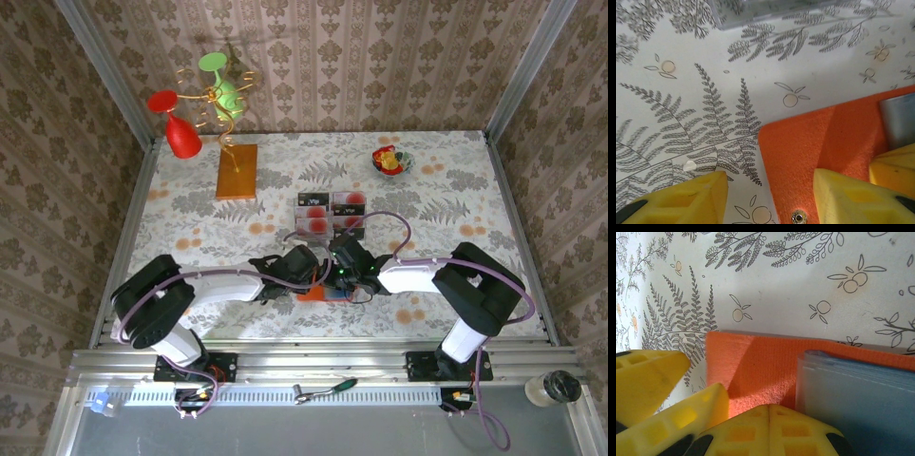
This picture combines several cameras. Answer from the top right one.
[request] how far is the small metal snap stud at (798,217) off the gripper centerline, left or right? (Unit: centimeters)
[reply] 1.6 centimeters to the right
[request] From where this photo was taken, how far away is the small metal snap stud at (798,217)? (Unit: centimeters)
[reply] 10.0 centimeters
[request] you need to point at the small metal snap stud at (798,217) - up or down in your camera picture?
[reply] down
